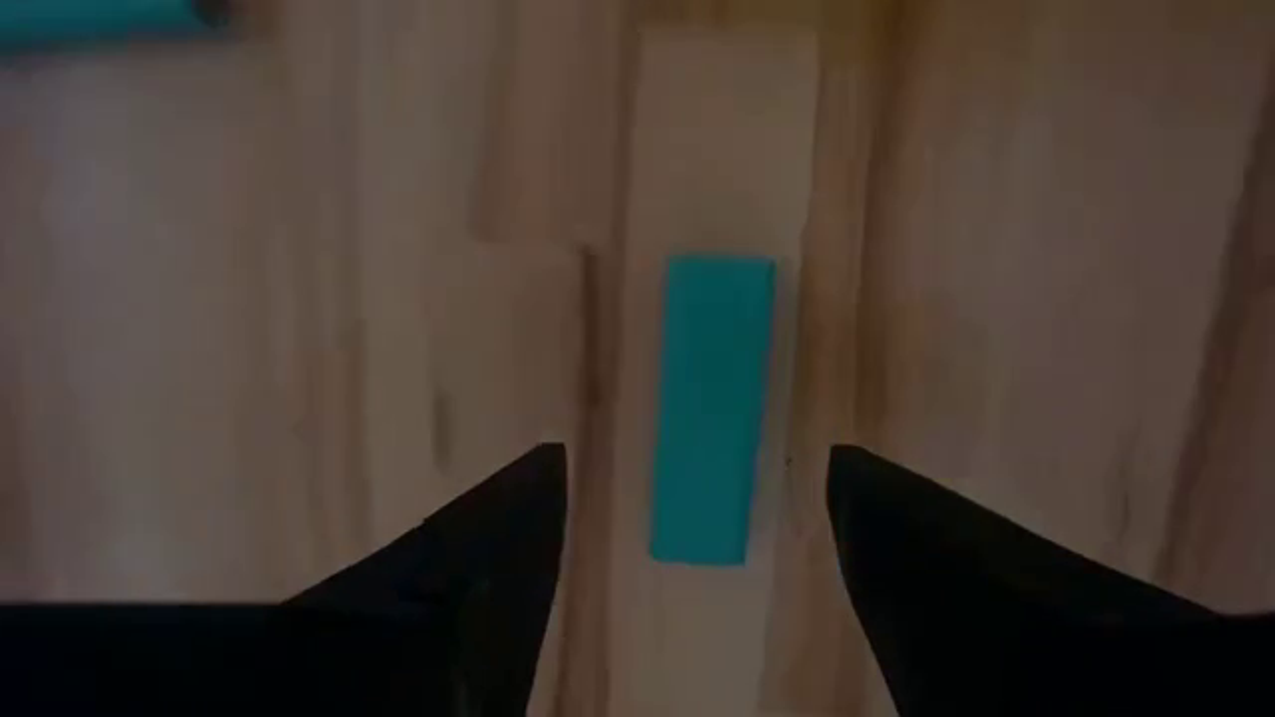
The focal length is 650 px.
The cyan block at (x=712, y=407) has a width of 2.5 centimeters.
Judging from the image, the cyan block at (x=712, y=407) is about 7.7 centimeters long.
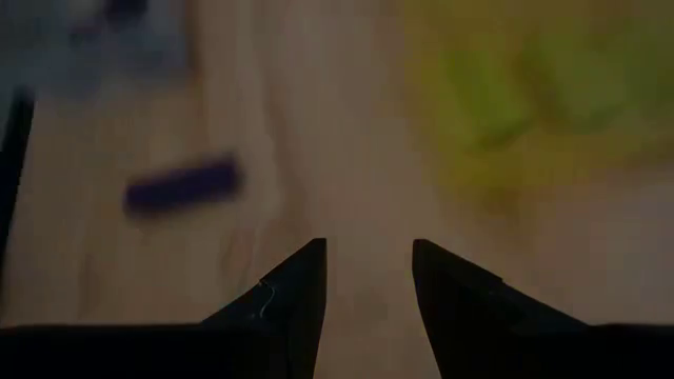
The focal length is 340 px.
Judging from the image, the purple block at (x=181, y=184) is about 8.6 centimeters long.
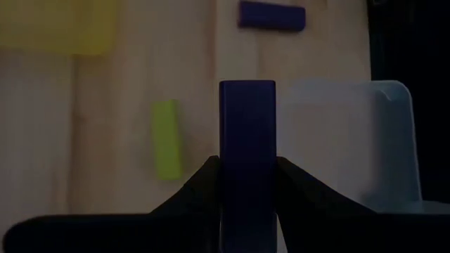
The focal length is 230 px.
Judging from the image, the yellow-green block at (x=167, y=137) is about 7.6 centimeters long.
